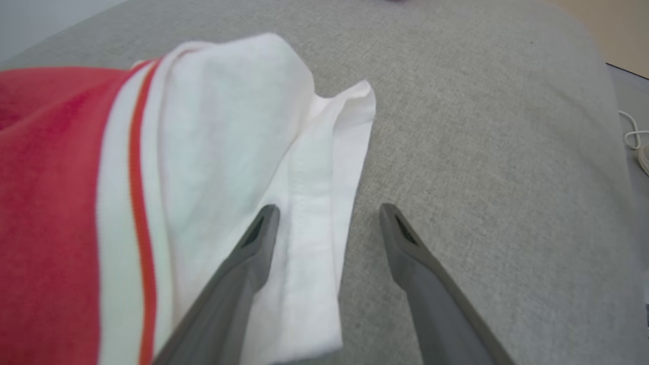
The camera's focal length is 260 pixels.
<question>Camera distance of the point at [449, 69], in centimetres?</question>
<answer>roughly 18 centimetres</answer>
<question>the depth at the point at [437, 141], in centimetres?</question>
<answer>roughly 14 centimetres</answer>
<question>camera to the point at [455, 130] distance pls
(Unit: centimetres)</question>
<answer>roughly 14 centimetres</answer>
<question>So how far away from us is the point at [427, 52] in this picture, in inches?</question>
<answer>roughly 8 inches</answer>
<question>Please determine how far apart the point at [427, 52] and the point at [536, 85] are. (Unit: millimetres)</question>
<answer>roughly 82 millimetres</answer>
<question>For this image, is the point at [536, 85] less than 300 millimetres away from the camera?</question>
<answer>yes</answer>
